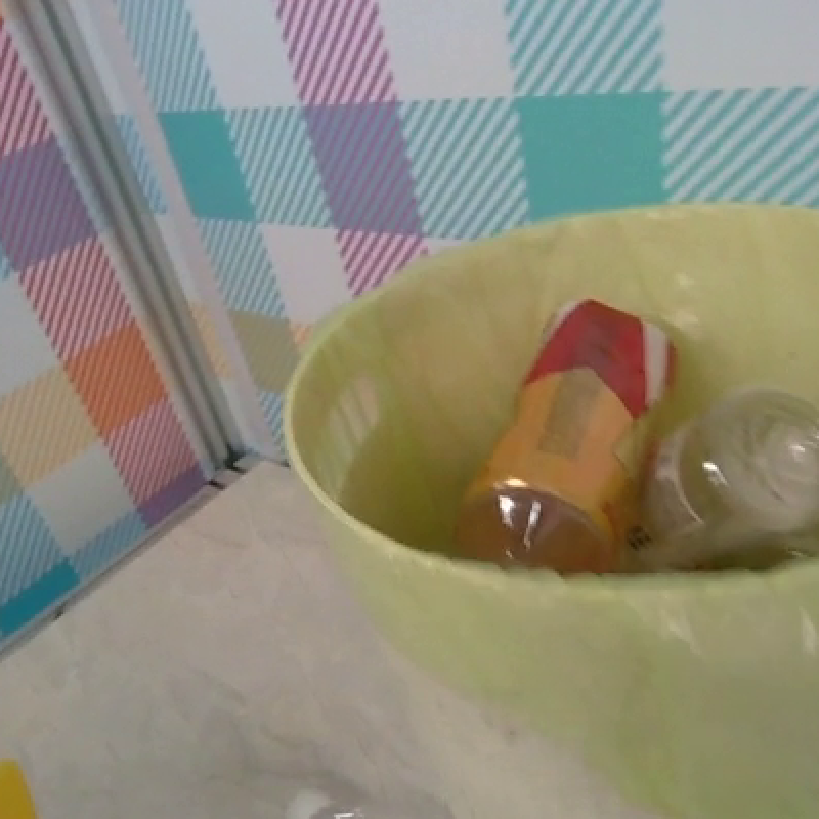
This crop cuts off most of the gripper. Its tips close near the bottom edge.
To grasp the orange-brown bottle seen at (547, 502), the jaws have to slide right.
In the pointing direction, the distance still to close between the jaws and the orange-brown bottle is 0.20 m.
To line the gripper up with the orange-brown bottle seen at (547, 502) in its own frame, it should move 0.05 m right and 0.06 m down.
